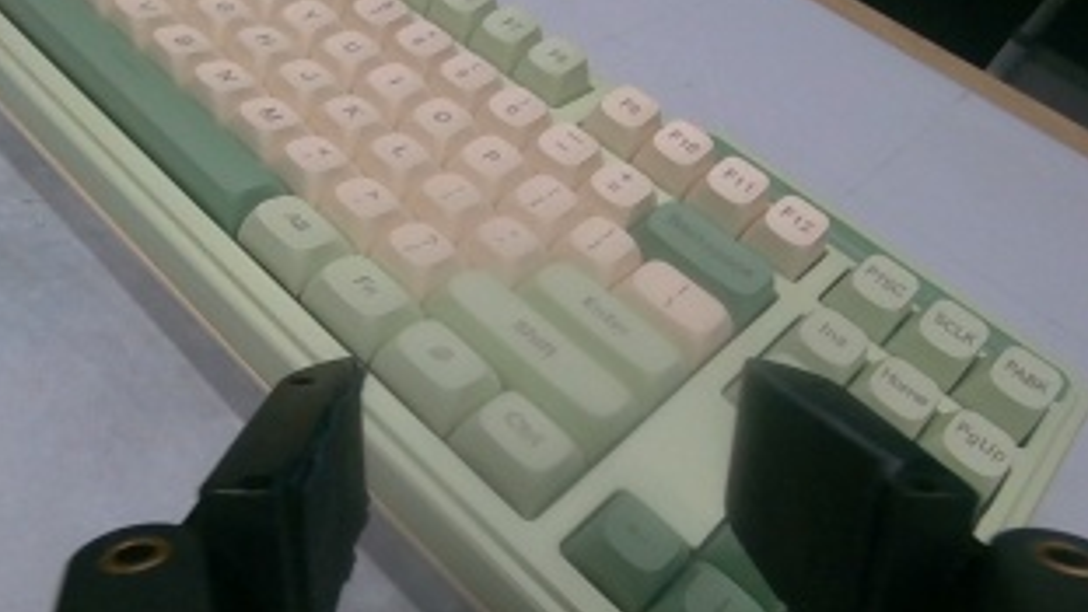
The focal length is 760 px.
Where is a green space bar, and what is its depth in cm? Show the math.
Pixel: (183, 141)
Opposite edges: (108, 115), (155, 68)
Apparent size = √((155 - 108)² + (115 - 68)²) = 66 px
Real size ≈ 1.7 cm
Depth = focal length × real size / apparent size = 760 × 1.7 / 66 = 19.6 cm
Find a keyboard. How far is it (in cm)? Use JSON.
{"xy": [404, 194], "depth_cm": 18.7}
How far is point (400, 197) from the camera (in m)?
0.187
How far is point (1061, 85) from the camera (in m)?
1.323
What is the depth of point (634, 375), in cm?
16.2
